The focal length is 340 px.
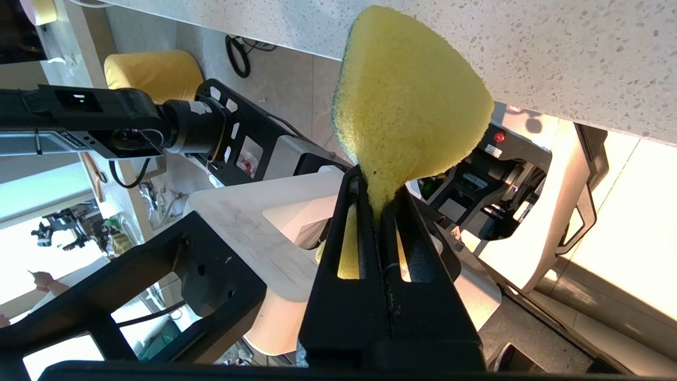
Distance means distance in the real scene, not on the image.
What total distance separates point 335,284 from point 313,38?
1.215 feet

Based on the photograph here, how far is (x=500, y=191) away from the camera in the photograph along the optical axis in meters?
0.998

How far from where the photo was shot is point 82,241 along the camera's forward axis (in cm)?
356.4

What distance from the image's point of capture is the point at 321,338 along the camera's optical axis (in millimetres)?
75

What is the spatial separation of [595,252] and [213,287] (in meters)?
1.251

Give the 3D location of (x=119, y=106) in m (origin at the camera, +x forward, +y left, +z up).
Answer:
(0.439, 0.287, 0.111)

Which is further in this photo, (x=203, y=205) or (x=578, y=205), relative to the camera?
(x=578, y=205)

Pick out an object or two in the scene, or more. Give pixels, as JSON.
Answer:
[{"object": "sponge", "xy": [407, 106]}]

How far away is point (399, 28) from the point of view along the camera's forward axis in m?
0.110

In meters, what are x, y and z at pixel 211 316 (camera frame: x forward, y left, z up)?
(0.224, 0.085, -0.082)

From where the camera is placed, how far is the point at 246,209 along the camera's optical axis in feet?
0.995

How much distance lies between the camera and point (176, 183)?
3.378m

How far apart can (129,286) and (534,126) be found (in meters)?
0.894

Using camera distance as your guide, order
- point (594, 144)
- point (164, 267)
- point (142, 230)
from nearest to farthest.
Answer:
point (164, 267) → point (594, 144) → point (142, 230)

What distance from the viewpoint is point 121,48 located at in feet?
9.549

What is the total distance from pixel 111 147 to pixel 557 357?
0.584 meters

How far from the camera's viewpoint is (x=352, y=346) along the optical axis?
0.240ft

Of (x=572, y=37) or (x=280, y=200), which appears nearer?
(x=572, y=37)
